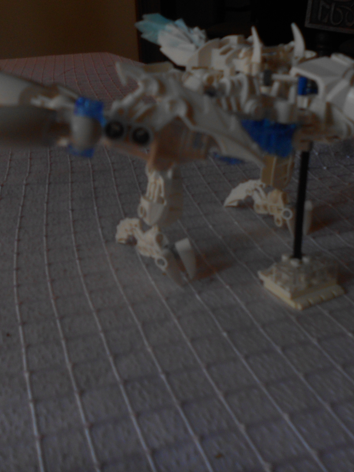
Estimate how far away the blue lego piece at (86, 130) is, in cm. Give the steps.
Opposite edges: (92, 99), (79, 156)
Physical size ≈ 2.9 cm
Size in pixels = √((92 − 79)² + (156 − 99)²) = 58 px
Focal length ≈ 600 px
Depth = focal length × physical size / size in pixels = 600 × 2.9 / 58 = 30.0 cm
